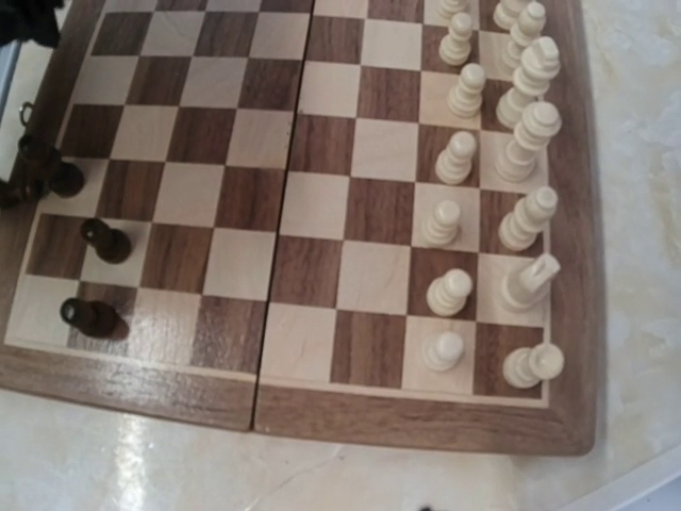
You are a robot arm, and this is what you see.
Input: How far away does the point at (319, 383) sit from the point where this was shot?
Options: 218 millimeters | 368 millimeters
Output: 218 millimeters
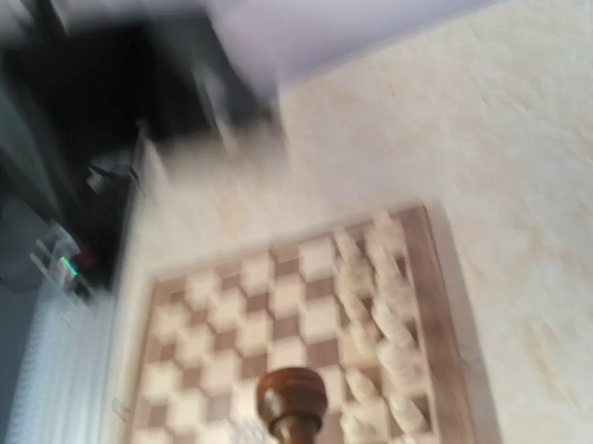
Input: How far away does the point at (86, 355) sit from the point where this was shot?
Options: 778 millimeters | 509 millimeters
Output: 509 millimeters
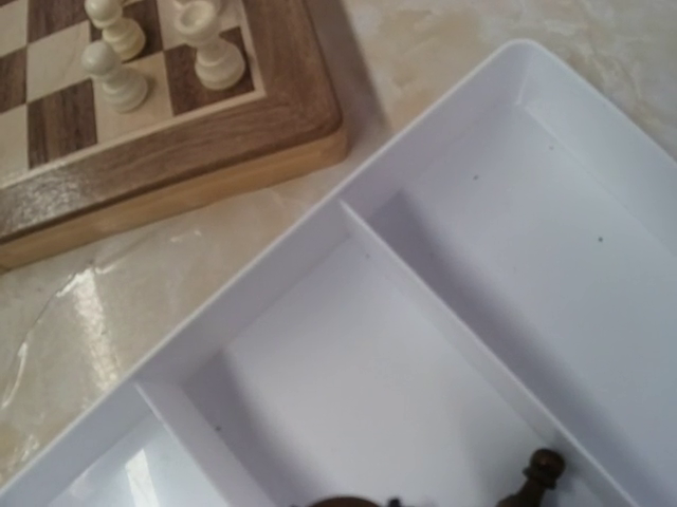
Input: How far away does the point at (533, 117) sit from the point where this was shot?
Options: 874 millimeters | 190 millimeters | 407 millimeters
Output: 190 millimeters
